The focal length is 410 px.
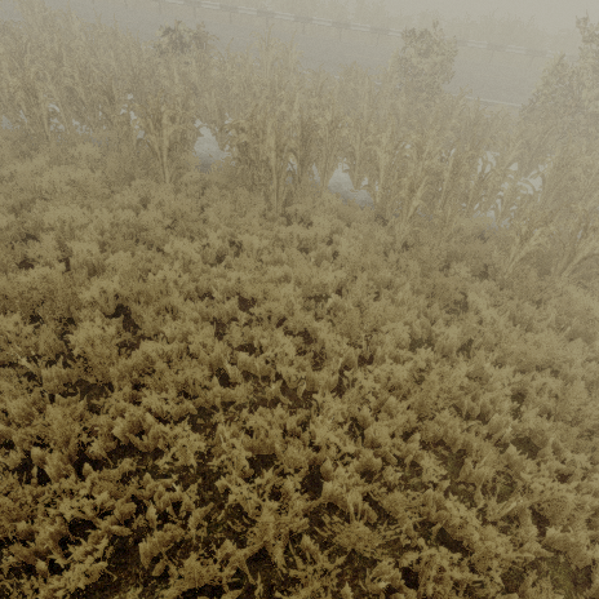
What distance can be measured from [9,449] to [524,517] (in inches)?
233

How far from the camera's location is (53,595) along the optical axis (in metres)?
3.56

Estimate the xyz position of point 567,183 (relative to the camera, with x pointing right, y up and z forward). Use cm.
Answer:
(606, 258, 942)

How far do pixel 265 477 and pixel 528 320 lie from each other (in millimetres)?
5383

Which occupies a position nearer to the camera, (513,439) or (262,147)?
(513,439)

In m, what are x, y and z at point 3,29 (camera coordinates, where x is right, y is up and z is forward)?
(-9.62, 8.72, 14.37)

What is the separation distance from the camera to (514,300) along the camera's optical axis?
6.88 m

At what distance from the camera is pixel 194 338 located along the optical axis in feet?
19.0

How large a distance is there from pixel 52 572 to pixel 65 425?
1.41 m

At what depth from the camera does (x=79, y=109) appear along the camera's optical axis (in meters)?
11.0

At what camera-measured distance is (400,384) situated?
5.80 metres

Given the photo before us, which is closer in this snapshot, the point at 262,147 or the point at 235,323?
the point at 235,323

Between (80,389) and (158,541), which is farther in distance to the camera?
(80,389)

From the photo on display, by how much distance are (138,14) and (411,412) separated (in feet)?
83.9

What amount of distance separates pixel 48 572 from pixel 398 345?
16.5 feet

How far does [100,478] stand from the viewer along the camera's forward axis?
173 inches

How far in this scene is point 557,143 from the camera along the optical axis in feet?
40.2

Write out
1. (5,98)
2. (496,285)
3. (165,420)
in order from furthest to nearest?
(5,98) > (496,285) > (165,420)

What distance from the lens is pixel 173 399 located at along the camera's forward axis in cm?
524

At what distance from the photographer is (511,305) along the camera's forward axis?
272 inches

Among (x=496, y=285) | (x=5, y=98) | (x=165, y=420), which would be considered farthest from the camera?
(x=5, y=98)

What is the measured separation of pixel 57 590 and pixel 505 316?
6789 millimetres

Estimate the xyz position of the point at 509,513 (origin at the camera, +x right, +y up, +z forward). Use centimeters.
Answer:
(240, -245, 450)
